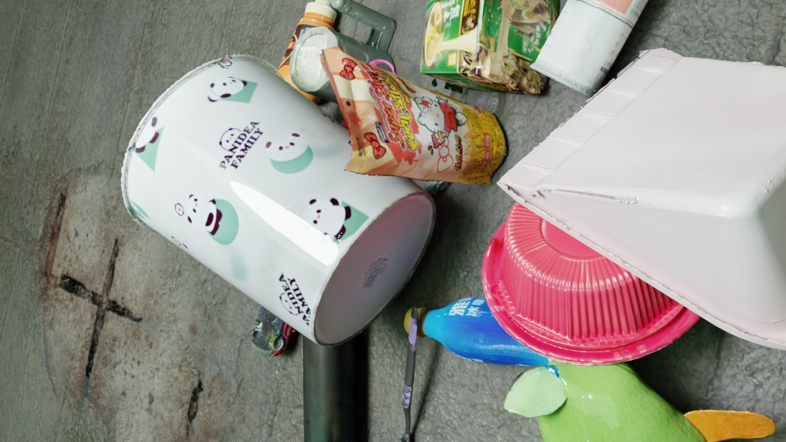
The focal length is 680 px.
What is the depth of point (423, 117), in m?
0.639
